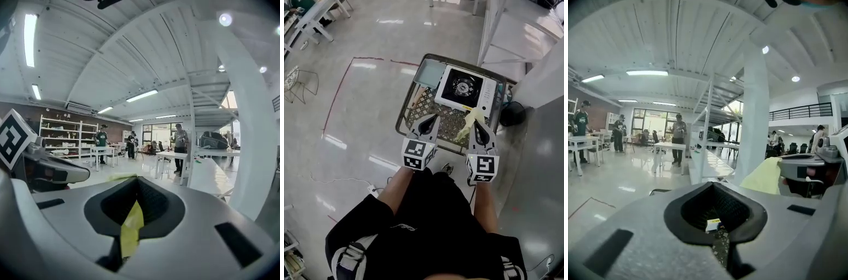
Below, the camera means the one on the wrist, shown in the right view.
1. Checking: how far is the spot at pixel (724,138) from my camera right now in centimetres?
~150cm
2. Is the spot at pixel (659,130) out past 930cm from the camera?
nope
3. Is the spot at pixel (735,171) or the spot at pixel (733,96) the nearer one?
the spot at pixel (735,171)
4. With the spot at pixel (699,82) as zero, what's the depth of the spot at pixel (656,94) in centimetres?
~81cm
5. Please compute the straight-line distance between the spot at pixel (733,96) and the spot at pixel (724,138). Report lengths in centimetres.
~78cm
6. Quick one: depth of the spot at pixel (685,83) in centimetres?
~270cm
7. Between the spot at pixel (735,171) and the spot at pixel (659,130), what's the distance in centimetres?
~475cm
